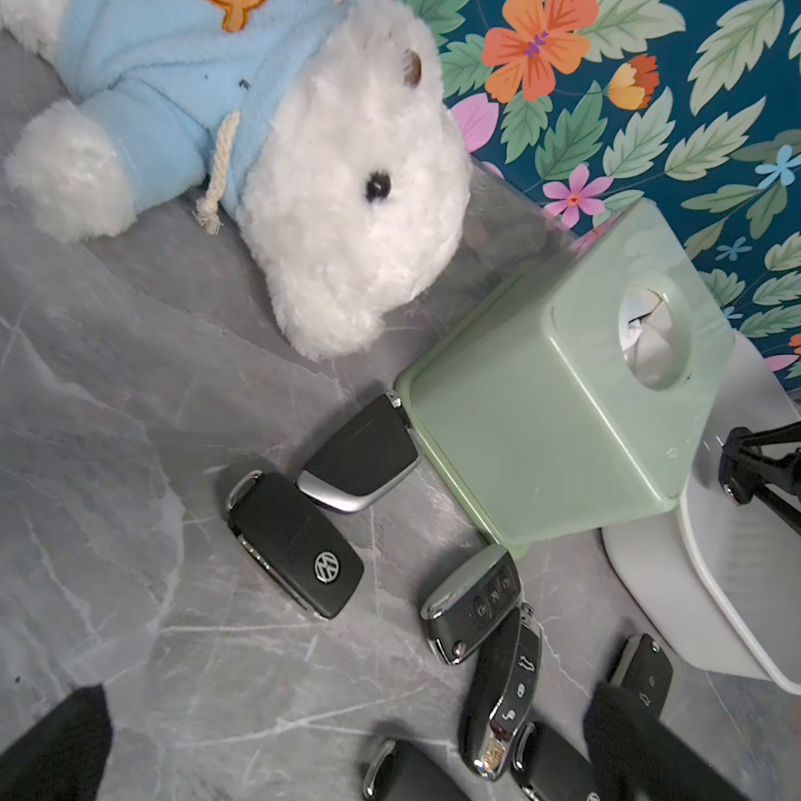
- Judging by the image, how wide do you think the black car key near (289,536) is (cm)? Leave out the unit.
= 3.4
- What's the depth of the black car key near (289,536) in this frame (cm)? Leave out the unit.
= 21.3
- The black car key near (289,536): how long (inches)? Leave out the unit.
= 2.7
